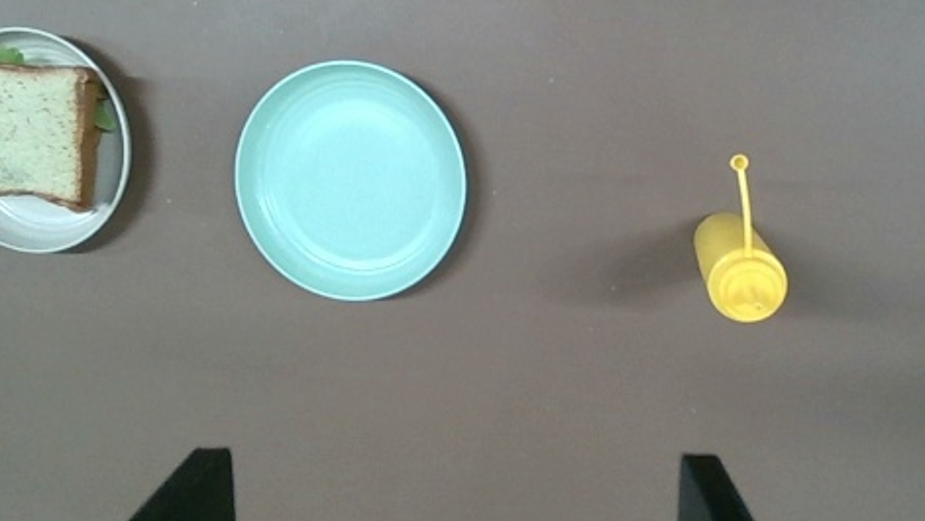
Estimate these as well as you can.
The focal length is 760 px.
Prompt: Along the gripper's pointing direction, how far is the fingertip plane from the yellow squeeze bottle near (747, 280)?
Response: Around 0.292 m.

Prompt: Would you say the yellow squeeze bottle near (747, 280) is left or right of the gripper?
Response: Right.

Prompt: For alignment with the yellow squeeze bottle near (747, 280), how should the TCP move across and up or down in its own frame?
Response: Right: 0.155 m, then down: 0.026 m.

